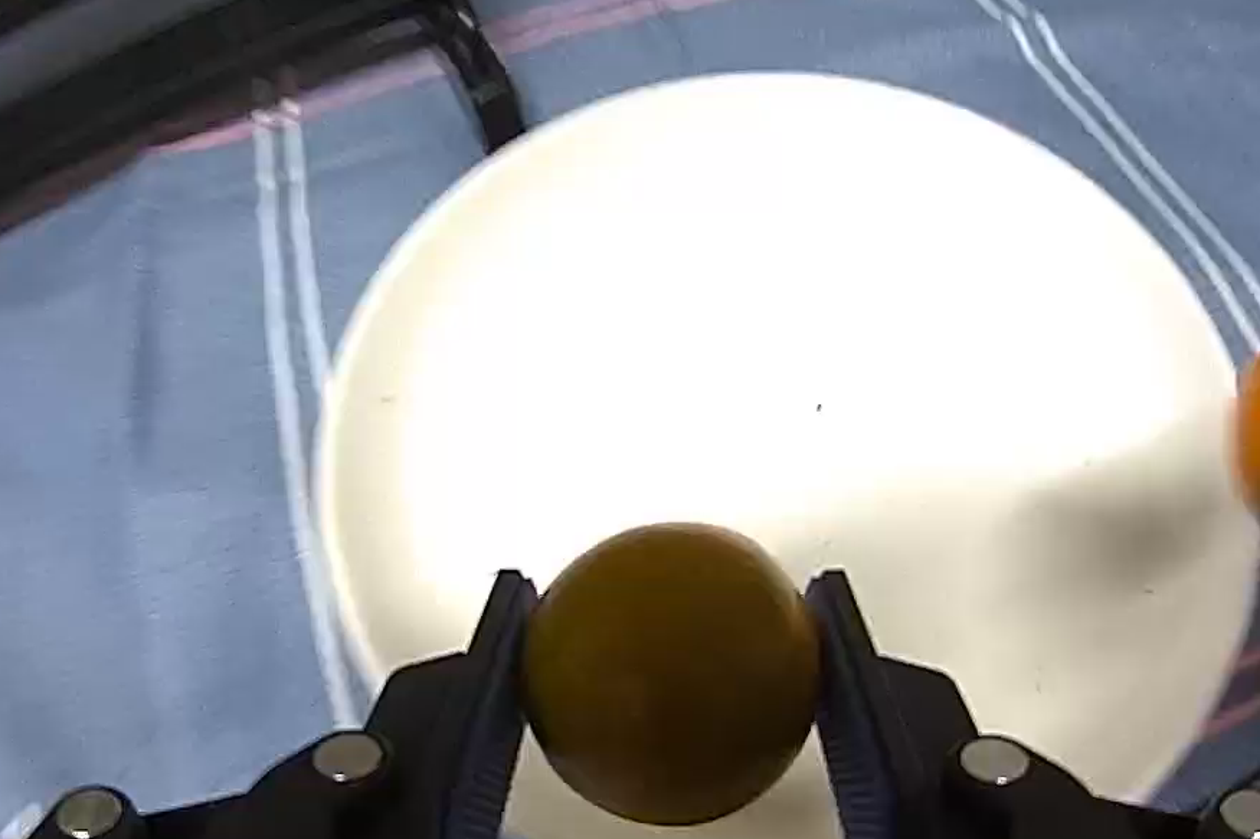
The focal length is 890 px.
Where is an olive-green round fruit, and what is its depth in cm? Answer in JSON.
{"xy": [670, 658], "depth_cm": 9.6}
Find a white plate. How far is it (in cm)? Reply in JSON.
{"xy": [838, 320], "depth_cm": 26.7}
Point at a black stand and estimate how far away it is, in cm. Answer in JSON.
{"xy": [102, 112], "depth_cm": 29.7}
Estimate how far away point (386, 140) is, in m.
0.33
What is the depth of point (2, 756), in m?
0.19
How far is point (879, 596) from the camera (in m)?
0.22
